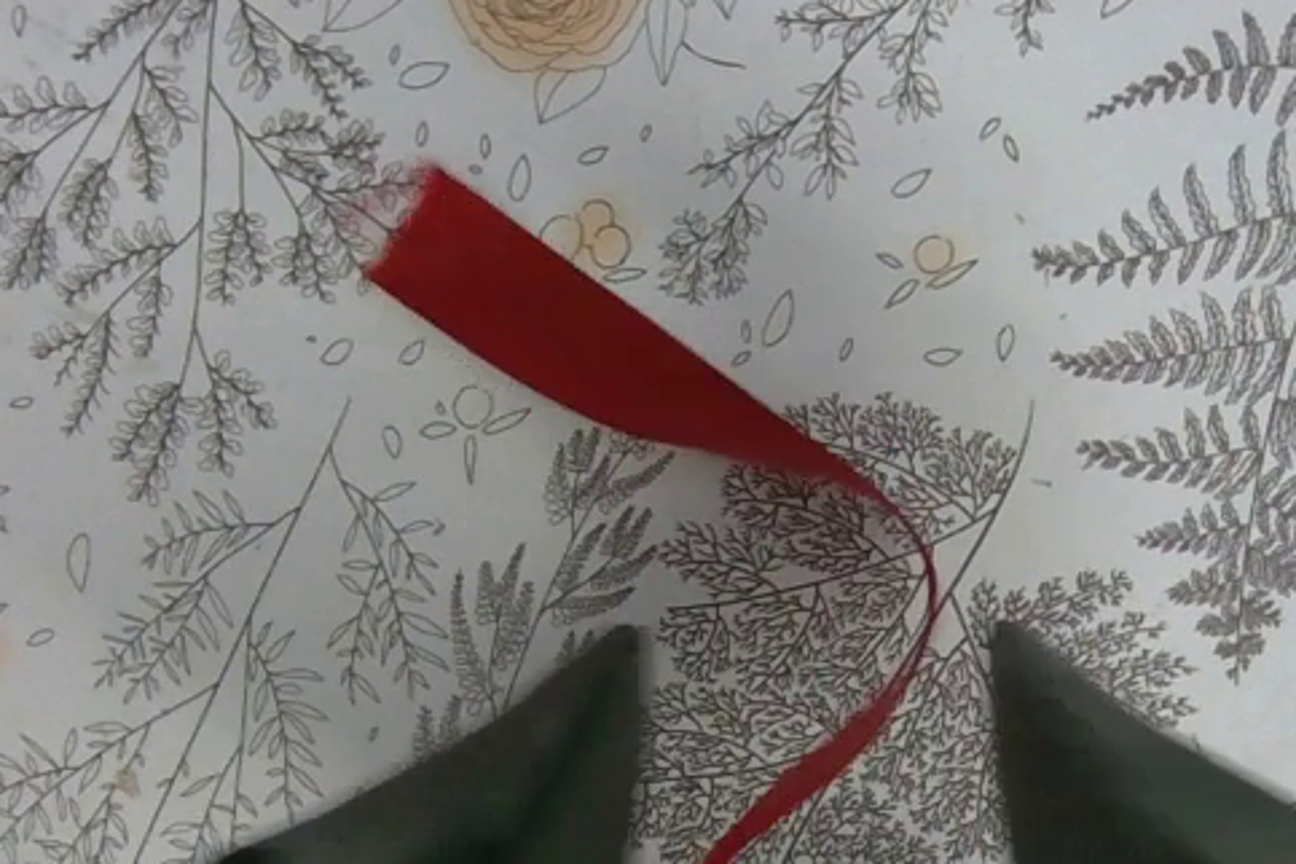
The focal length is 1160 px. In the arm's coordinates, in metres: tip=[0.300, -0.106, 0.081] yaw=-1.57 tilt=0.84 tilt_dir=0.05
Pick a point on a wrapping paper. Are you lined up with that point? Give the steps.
Wrapping paper: at (1281, 221)
Where the gripper would land, going straight down: (842, 590)
Offset right in the image ≈ 0.083 m
Offset up in the image ≈ 0.070 m
Image right, in the arm's axes = (cos(yaw), sin(yaw)) = (cos(-1.57), sin(-1.57)) = (0.001, -1.000)
Image up, in the arm's axes = (-sin(yaw), cos(yaw)) = (1.000, 0.001)
Move = offset right · image right + offset up · image up = 0.083 · (0.001, -1.000) + 0.070 · (1.000, 0.001) = (0.070, -0.083) m
Goal = tip + move = (0.300, -0.106) + (0.070, -0.083) = (0.370, -0.189) m
Distance to move = √(0.070² + (-0.083)²) = 0.109 m
Lined up (within 0.02 m)? 0.109 ≥ 0.02, so no
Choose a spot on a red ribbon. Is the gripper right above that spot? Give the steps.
Red ribbon: at (465, 266)
Where the gripper would land, going straight down: (842, 590)
Offset right in the image ≈ -0.073 m
Offset up in the image ≈ 0.063 m
Image right, in the arm's axes = (cos(yaw), sin(yaw)) = (cos(-1.57), sin(-1.57)) = (0.001, -1.000)
Image up, in the arm's axes = (-sin(yaw), cos(yaw)) = (1.000, 0.001)
Move = offset right · image right + offset up · image up = -0.073 · (0.001, -1.000) + 0.063 · (1.000, 0.001) = (0.063, 0.073) m
Goal = tip + move = (0.300, -0.106) + (0.063, 0.073) = (0.363, -0.033) m
Distance to move = √(0.063² + 0.073²) = 0.096 m
Lined up (within 0.02 m)? 0.096 ≥ 0.02, so no
